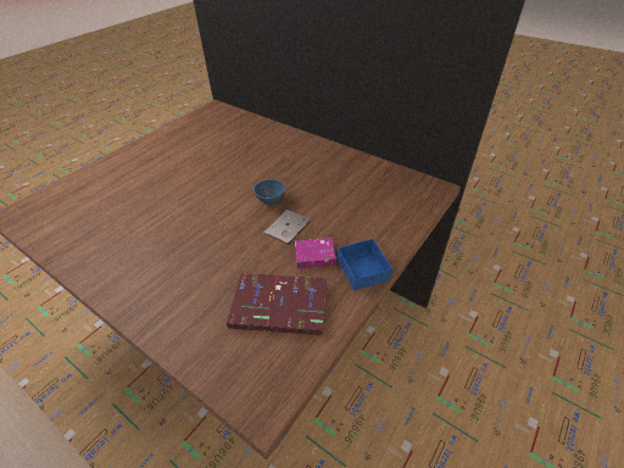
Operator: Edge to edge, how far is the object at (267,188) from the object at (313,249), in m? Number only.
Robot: 0.169
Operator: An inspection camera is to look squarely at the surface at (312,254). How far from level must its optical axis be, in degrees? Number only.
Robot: 89
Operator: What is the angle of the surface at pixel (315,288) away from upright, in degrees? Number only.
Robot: 90
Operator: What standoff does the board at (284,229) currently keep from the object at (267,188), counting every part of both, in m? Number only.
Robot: 0.038
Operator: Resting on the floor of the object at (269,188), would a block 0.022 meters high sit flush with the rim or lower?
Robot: yes
